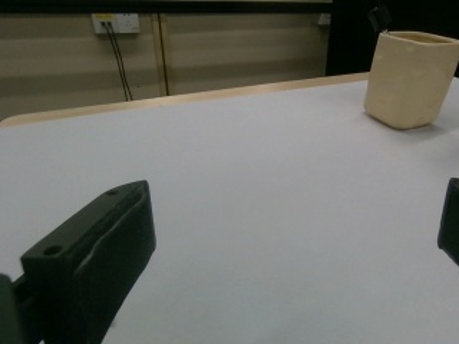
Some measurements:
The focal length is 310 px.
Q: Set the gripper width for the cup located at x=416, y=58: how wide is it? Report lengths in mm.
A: About 97 millimetres
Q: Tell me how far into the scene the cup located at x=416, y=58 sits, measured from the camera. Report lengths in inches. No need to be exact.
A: About 14 inches
